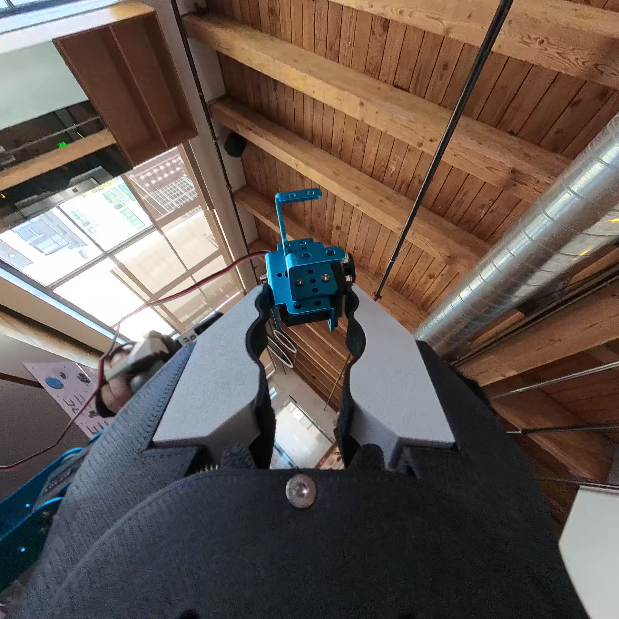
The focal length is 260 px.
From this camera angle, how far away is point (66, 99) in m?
2.05

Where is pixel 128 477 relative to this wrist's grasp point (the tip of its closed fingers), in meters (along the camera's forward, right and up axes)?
(-0.097, -0.038, -0.050)

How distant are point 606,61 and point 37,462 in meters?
2.11

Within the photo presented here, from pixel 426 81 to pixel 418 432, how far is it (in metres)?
2.37

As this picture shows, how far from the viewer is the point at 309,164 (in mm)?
2567

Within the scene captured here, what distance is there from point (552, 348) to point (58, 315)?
513.4cm

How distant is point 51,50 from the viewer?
6.086ft

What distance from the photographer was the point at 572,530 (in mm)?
2231

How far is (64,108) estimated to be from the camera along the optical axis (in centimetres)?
207.6

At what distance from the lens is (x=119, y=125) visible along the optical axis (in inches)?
102.52

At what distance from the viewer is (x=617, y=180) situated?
3.042ft

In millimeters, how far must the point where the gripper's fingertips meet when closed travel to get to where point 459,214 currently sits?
2435

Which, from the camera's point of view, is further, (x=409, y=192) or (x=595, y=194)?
(x=409, y=192)

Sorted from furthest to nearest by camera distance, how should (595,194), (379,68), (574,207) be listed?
(379,68)
(574,207)
(595,194)

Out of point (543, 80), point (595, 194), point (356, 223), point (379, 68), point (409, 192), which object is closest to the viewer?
point (595, 194)

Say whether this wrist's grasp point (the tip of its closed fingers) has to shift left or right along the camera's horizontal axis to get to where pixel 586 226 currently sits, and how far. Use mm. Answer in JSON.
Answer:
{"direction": "right", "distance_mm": 1137}

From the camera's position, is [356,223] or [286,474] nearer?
[286,474]

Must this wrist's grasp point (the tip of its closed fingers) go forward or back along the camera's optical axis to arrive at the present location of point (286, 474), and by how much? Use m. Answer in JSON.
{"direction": "back", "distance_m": 0.100}

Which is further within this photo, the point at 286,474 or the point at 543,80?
the point at 543,80

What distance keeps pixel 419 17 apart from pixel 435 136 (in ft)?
1.79

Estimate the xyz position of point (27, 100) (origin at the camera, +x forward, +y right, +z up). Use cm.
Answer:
(191.4, -207.6, 154.3)

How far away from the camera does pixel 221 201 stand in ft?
13.43

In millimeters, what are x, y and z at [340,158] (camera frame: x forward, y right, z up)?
(2597, 314, 1510)

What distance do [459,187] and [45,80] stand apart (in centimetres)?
319.1

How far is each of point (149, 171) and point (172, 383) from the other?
4137mm

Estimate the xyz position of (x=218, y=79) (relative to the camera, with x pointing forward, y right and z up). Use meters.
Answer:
(3.000, -1.048, 2.661)

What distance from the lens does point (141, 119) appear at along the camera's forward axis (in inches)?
106.00
